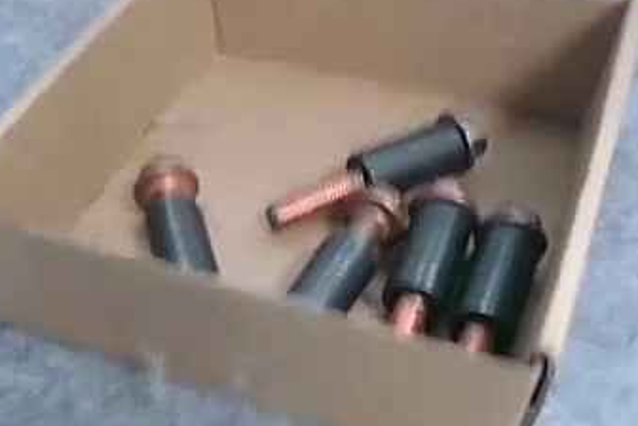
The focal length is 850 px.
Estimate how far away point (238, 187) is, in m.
0.279
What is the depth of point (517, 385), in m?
0.175
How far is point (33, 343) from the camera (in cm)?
24.2
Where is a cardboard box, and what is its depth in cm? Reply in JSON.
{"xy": [266, 54], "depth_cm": 32.5}
